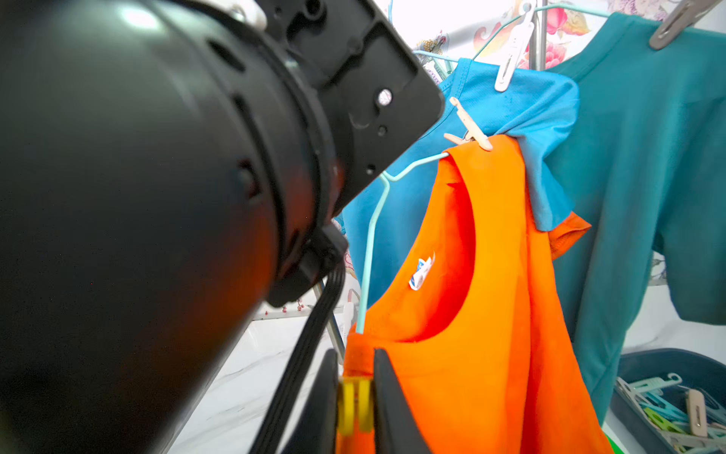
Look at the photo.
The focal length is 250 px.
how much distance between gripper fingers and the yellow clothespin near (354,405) Approximately 1.3 cm
